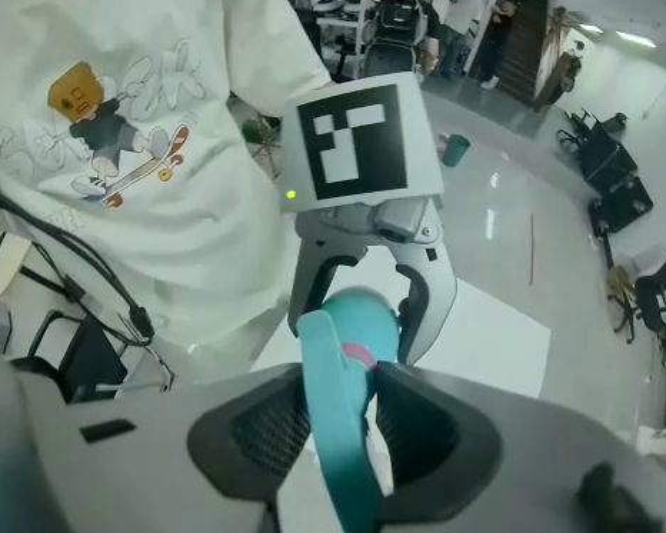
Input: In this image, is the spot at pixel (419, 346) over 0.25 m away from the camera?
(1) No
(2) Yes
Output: 1
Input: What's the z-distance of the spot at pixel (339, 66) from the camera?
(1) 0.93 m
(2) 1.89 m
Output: 2
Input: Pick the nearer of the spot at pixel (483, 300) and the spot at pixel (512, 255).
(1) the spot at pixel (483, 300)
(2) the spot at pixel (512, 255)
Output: 1
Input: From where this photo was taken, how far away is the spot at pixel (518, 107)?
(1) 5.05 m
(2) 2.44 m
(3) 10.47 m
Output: 2
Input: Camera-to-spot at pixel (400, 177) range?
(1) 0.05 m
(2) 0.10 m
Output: 2
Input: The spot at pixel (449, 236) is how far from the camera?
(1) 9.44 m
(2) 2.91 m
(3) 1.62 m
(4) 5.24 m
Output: 3
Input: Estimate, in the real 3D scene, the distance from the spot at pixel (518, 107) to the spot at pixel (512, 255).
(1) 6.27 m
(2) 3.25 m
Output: 2
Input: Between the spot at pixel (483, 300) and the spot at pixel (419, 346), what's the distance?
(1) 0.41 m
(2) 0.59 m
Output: 2
